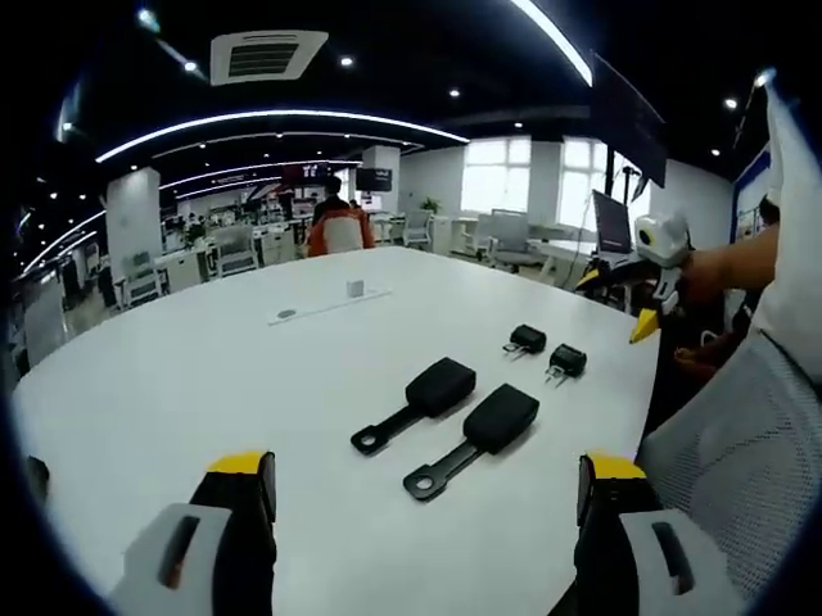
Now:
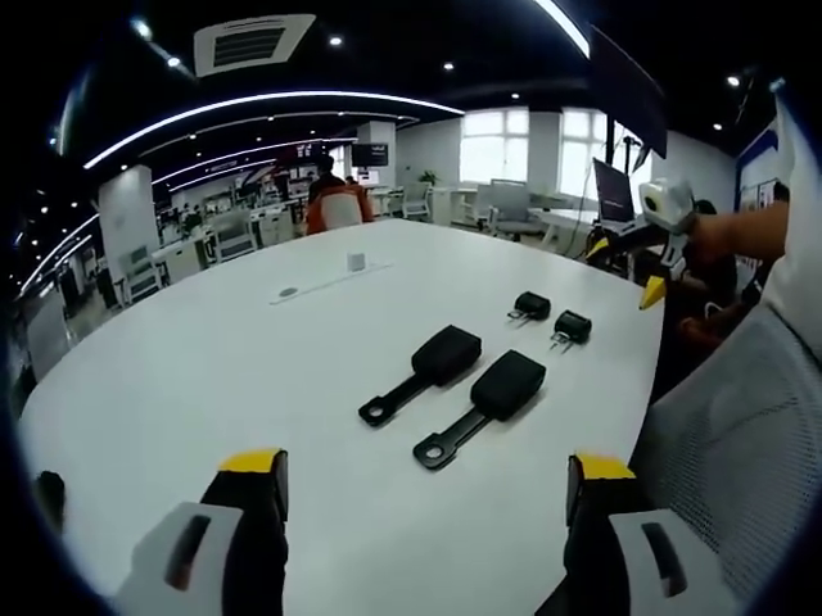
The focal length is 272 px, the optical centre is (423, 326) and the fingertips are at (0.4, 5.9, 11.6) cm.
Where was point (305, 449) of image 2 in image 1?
[296, 469]
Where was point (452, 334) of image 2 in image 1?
[447, 366]
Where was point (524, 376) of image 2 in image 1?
[517, 410]
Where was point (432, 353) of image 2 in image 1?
[426, 385]
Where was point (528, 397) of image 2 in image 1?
[521, 430]
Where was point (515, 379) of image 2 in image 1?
[508, 412]
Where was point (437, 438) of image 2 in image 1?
[428, 469]
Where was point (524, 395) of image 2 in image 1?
[517, 429]
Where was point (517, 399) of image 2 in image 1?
[509, 432]
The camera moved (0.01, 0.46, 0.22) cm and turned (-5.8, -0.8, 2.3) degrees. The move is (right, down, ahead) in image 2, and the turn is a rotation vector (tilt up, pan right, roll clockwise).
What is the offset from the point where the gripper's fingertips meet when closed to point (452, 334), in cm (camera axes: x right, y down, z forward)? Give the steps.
Match in image 1: (447, 366)
Lens distortion: small
Corrected for the turn = (447, 366) rotated by (5.8, 0.8, -2.3) degrees = (452, 337)
Shift in y = 337 − 334 = 3 px, too small to triangulate
Depth ≈ 31.5 cm
Right of the camera = (x − centre x) × depth ÷ focal length = (452 − 423) × 31.5 ÷ 272 = 3.4 cm
Down from the camera = (y − centre y) × depth ÷ focal length = (334 − 326) × 31.5 ÷ 272 = 0.9 cm
From the fingertips = (right, down, depth) − fingertips = (3.4, 0.9, 31.5) − (0.4, 5.9, 11.6) = (3.0, -5.0, 19.9) cm
Would the fingertips close on that exact spot? no
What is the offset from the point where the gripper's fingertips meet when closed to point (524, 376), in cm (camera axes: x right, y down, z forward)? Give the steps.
Match in image 1: (517, 410)
Lens distortion: small
Corrected for the turn = (517, 410) rotated by (5.8, 0.8, -2.3) degrees = (522, 377)
Shift in x = 522 − 524 = -2 px, too small to triangulate
Depth ≈ 25.3 cm
Right of the camera ≈ 10.0 cm
Down from the camera ≈ 4.9 cm
From the fingertips = (right, down, depth) − fingertips = (10.0, 4.9, 25.3) − (0.4, 5.9, 11.6) = (9.6, -1.0, 13.7) cm
Would the fingertips close on that exact spot? no
